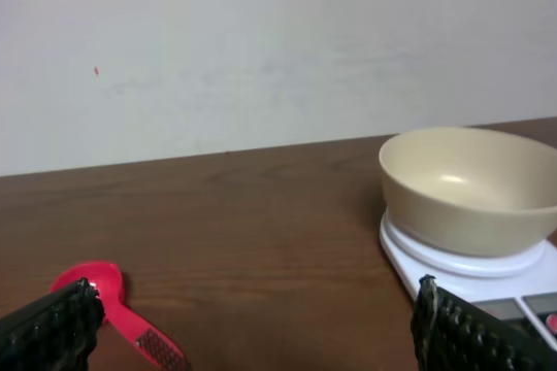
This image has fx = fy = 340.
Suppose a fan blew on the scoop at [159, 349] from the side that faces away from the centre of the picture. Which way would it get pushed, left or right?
right
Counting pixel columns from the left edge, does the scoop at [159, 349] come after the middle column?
no
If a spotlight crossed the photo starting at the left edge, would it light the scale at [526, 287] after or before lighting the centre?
after
